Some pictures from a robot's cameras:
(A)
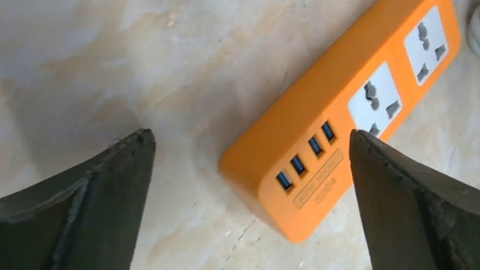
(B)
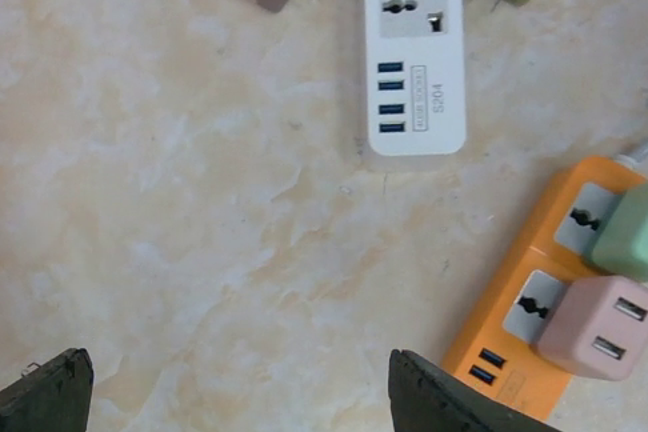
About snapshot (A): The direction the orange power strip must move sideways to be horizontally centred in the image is left.
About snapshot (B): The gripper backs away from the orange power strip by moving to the left.
